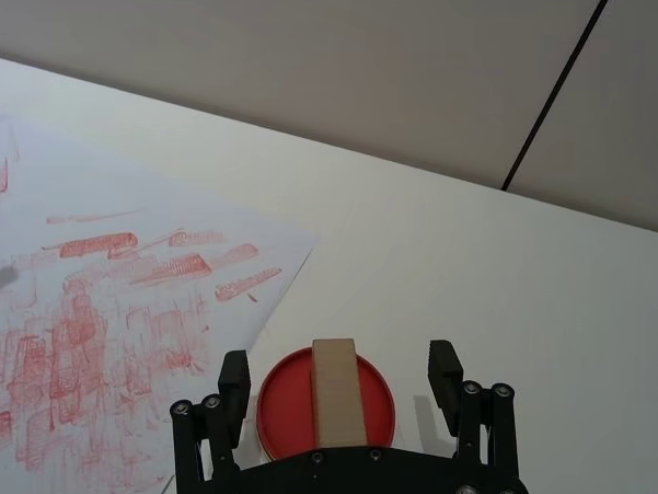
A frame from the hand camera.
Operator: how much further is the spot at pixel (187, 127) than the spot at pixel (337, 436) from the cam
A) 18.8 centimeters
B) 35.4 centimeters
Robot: A)
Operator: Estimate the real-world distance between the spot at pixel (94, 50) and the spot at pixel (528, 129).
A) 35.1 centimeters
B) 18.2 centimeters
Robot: A)
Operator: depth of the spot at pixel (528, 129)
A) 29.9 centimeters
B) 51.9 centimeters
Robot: A)
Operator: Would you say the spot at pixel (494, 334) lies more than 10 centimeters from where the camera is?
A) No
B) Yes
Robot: B)
